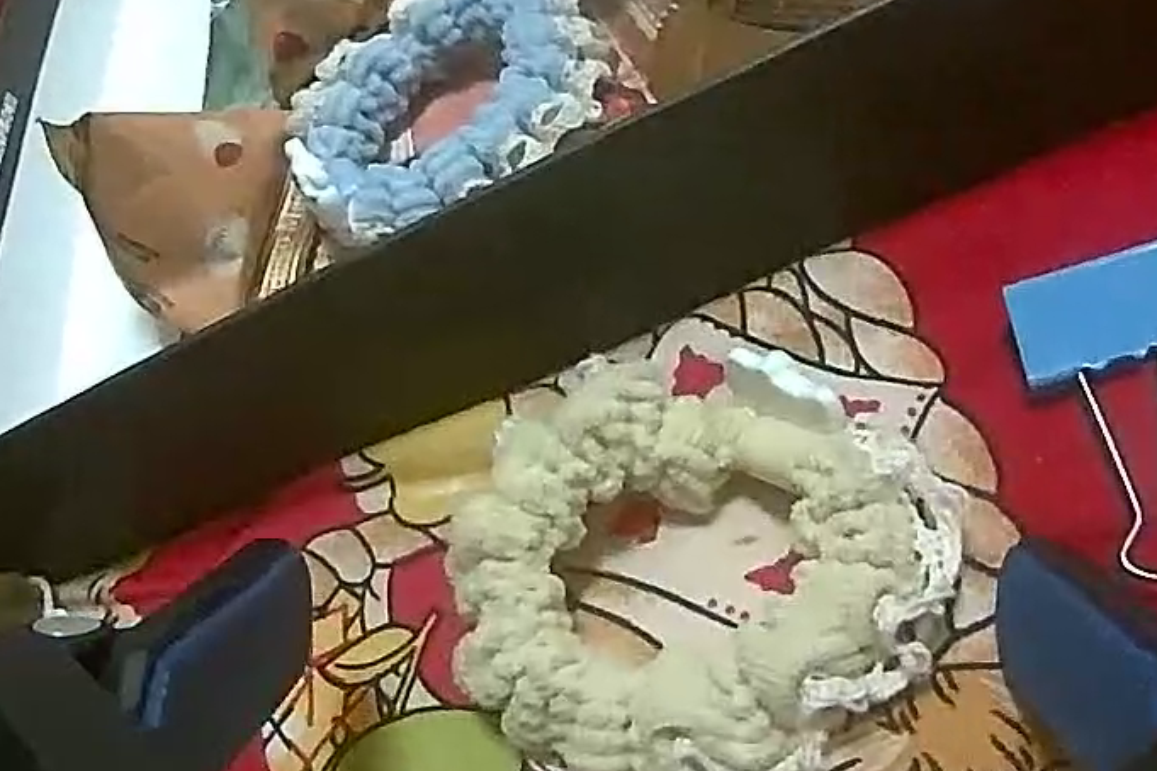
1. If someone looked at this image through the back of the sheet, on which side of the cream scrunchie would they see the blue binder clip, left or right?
left
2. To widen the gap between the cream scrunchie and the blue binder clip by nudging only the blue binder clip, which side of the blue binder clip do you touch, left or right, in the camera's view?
left
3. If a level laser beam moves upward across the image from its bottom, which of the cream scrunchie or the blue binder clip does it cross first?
the cream scrunchie
